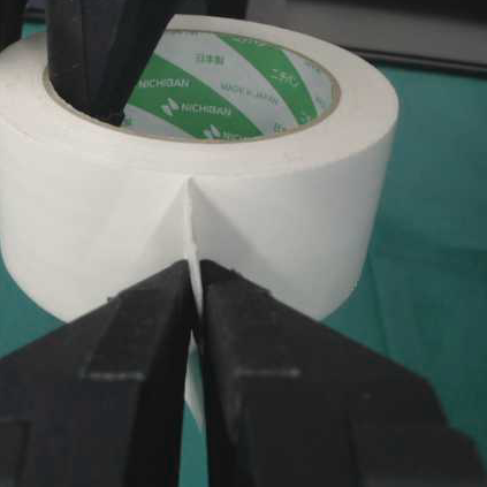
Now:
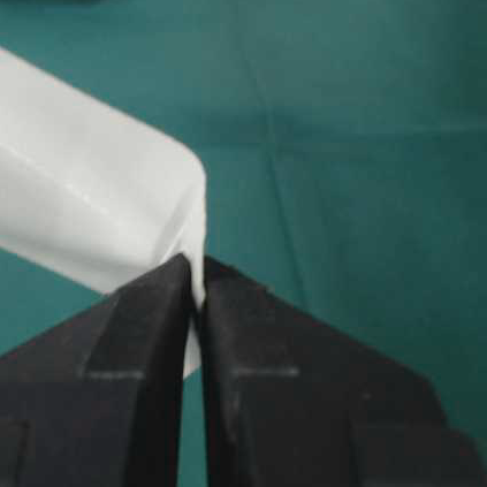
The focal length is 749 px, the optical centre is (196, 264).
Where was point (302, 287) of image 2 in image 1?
hidden
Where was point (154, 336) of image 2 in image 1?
on the gripper
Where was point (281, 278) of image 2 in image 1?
hidden
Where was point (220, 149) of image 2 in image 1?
hidden
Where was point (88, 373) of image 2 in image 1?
on the gripper
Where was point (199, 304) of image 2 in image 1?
moved
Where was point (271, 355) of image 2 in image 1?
on the gripper
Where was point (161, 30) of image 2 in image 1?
hidden
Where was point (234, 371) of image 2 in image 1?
on the gripper
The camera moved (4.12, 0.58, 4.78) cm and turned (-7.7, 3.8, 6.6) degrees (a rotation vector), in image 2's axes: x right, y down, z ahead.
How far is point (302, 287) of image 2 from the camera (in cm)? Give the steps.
Match in image 1: hidden, so can't triangulate
Depth by eye: about 35.1 cm
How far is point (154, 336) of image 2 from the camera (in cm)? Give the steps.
Match in image 1: it moves with the camera, so can't triangulate
Depth by eye: about 11.0 cm
